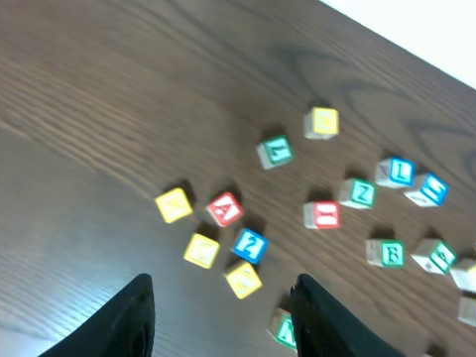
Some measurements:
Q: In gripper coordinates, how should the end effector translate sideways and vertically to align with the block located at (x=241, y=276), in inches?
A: In gripper coordinates, pointing the fingers straight at the block located at (x=241, y=276) calls for a shift of 0.9 in right and 7.1 in down.
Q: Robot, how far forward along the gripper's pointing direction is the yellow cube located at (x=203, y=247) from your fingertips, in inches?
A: Approximately 8.4 in.
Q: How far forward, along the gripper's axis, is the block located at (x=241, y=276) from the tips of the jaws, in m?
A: Approximately 0.201 m.
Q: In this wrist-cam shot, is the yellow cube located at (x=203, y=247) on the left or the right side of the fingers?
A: I'm going with left.
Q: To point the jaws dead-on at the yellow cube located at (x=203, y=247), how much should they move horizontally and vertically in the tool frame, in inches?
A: It's 0.7 in left and 5.9 in down in the gripper's frame.
